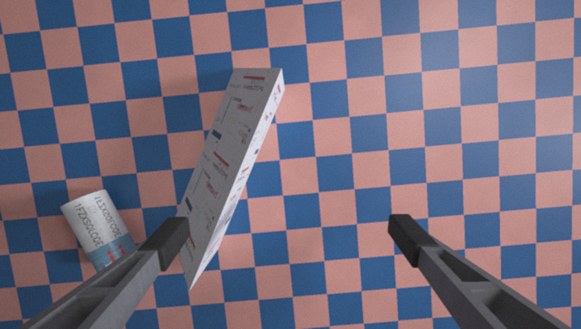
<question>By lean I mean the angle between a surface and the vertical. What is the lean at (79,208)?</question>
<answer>70°.</answer>
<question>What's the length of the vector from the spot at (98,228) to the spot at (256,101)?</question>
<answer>132 mm.</answer>
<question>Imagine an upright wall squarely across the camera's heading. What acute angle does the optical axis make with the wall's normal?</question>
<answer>85°.</answer>
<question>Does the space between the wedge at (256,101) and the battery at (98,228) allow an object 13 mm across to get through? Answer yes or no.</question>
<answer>Yes.</answer>
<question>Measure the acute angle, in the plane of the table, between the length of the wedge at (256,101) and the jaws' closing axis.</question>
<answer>66°.</answer>
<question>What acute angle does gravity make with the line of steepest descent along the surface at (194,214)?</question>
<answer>35°.</answer>
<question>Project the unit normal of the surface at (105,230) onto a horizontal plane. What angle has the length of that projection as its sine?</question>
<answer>48°.</answer>
